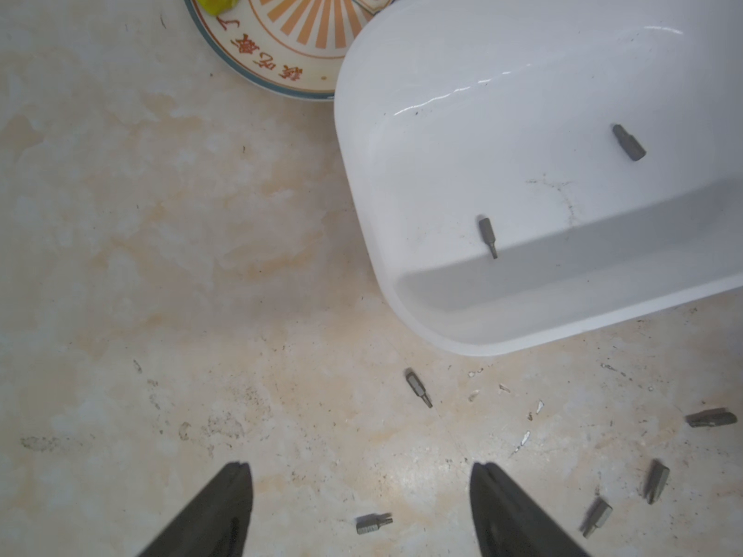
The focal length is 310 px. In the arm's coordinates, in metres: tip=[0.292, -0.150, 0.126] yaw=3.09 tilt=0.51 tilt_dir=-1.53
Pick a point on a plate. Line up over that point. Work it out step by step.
Plate: pixel (283, 41)
Where the gripper would land: (356, 376)
Error right in the picture ≈ -0.049 m
Error up in the picture ≈ 0.213 m
Picture right, in the arm's axes = (cos(yaw), sin(yaw)) = (cos(3.09), sin(3.09)) = (-0.999, 0.052)
Picture up, in the arm's axes = (-sin(yaw), cos(yaw)) = (-0.052, -0.999)
Move = error right × picture right + error up × picture up = -0.049 × (-0.999, 0.052) + 0.213 × (-0.052, -0.999) = (0.038, -0.215) m
New position = tip + move = (0.292, -0.150) + (0.038, -0.215) = (0.330, -0.365) m
Length of the move = √(0.038² + (-0.215)²) = 0.218 m
Lined up to begin with (within 0.02 m)? 0.218 ≥ 0.02, so no
